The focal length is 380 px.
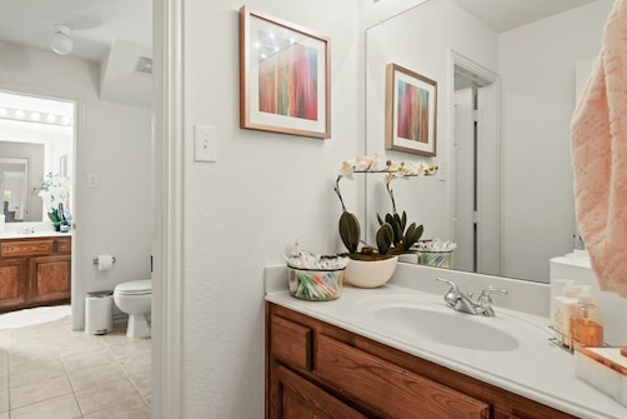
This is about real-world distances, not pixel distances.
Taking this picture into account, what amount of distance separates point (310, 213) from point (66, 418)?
170cm

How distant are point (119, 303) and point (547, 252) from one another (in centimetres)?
301

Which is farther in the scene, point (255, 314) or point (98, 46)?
point (98, 46)

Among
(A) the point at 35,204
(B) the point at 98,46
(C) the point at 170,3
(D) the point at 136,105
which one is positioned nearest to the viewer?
(C) the point at 170,3

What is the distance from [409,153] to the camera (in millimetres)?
1652

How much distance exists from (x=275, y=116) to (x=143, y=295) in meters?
2.31

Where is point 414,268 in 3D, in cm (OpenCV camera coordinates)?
(40, 23, 157)

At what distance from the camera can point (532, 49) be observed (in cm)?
127

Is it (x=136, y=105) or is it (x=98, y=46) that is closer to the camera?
(x=98, y=46)

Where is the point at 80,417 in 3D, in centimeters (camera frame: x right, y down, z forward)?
(-122, 109, 195)

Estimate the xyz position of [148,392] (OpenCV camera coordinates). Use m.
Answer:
(-0.99, 1.09, 2.24)

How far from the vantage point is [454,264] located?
1.48 meters

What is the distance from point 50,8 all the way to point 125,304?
7.31ft

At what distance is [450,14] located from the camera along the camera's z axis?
1.48 metres

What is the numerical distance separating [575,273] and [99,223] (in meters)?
3.57

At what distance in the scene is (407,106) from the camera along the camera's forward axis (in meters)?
1.66

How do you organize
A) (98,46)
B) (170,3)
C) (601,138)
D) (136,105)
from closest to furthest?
(601,138) → (170,3) → (98,46) → (136,105)

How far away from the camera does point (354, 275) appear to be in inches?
60.7

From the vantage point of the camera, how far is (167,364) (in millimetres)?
1217

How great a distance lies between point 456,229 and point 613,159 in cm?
93

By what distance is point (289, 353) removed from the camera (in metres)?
1.29

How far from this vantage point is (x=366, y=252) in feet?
5.30

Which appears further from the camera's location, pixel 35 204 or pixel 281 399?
pixel 35 204
